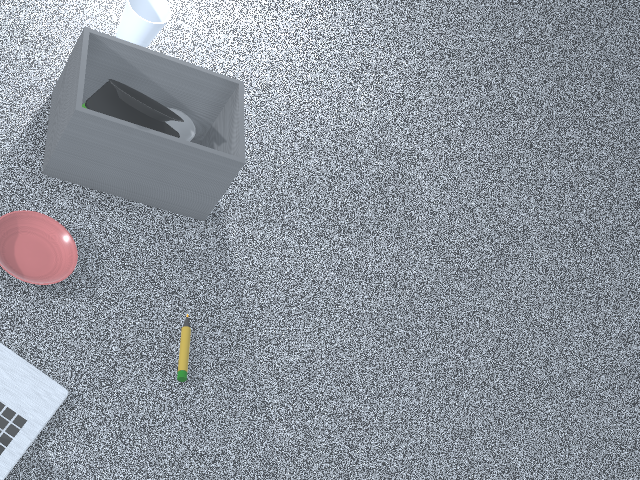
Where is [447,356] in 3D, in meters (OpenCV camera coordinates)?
(0.239, 0.219, 2.257)

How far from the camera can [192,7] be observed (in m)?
2.502

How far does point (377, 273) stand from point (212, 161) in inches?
17.29

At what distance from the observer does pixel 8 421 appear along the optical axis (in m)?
1.719

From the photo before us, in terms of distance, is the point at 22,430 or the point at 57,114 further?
the point at 57,114

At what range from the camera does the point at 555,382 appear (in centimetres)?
236.2

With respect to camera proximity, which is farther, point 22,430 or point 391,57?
point 391,57

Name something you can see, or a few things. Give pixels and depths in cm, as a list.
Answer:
- plate (145,99): 212.1 cm
- marker (184,351): 194.3 cm

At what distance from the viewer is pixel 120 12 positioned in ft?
7.815

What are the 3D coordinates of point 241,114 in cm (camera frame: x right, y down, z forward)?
(-13.8, -22.0, 211.3)

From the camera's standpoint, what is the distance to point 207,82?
215.2cm

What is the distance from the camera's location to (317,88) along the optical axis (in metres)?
2.546

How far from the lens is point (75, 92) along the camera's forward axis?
6.440 ft

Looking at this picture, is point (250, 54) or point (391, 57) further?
point (391, 57)

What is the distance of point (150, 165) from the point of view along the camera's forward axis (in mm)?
2035

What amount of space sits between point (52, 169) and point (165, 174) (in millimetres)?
189

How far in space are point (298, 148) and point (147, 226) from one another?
438 mm

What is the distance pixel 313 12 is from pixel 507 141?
53.5 centimetres
